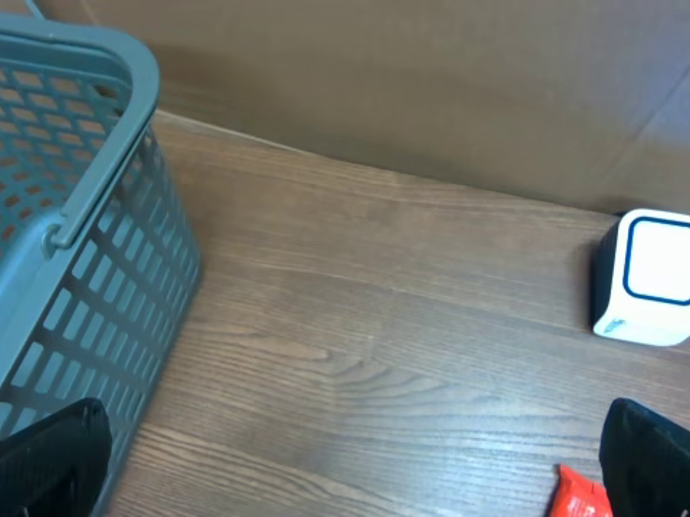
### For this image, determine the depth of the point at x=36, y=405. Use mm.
294 millimetres

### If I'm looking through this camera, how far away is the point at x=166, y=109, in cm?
68.9 centimetres

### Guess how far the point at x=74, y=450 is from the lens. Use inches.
3.2 inches

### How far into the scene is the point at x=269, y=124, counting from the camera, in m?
0.639 metres

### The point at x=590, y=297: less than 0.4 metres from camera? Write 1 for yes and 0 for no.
0

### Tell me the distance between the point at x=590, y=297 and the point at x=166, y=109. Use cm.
62.8 centimetres

